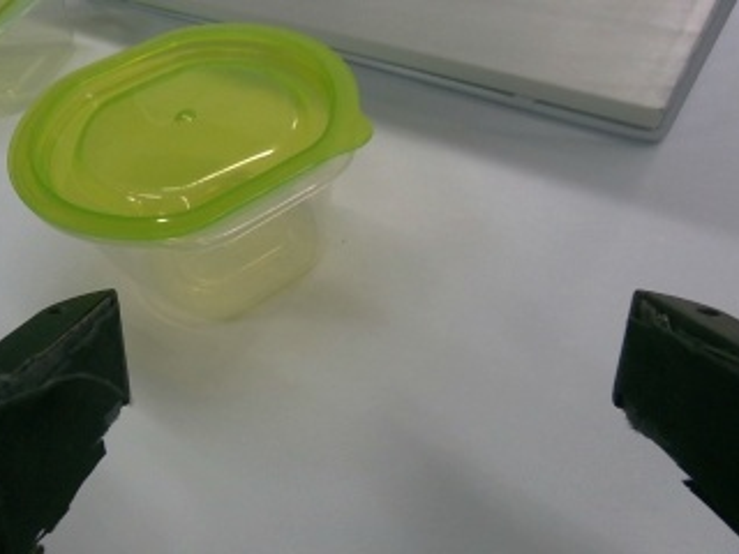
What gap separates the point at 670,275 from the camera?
181 mm

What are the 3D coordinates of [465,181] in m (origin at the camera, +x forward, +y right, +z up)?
(0.214, 0.039, 0.040)

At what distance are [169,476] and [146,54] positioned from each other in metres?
0.142

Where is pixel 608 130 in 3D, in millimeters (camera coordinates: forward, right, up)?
(227, 103, 64)

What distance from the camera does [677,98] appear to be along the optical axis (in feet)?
0.721

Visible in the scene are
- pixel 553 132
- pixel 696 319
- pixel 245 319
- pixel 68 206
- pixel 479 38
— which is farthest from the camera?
pixel 479 38

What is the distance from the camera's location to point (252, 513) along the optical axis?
0.136 m

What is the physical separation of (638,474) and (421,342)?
0.069 meters

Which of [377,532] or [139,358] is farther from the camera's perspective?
[139,358]

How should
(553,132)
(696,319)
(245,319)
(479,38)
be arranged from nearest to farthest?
(696,319) → (245,319) → (553,132) → (479,38)

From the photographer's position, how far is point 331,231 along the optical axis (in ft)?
0.658

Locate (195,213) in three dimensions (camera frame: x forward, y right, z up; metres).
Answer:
(0.128, -0.046, 0.017)

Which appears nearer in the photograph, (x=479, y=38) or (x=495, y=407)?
(x=495, y=407)

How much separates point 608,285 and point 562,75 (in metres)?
0.106

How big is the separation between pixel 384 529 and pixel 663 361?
3.38 inches

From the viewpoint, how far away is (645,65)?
0.762 ft

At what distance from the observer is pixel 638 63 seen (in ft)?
0.768

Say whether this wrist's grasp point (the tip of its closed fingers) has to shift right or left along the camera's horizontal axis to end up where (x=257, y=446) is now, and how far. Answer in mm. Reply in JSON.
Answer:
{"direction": "left", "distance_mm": 32}

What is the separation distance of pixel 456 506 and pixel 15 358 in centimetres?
11.5

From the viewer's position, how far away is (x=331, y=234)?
0.654ft

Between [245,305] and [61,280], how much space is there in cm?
8.0

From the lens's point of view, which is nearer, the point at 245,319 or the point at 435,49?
the point at 245,319

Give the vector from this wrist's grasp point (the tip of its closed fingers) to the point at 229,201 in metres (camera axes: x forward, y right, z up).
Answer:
(0.018, -0.036, 0.026)

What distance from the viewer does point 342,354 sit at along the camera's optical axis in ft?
0.545

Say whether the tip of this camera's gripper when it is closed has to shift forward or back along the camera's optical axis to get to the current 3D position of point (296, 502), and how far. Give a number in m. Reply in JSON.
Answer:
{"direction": "forward", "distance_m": 0.026}

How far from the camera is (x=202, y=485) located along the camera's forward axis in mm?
141

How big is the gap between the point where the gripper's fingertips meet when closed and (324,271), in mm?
77
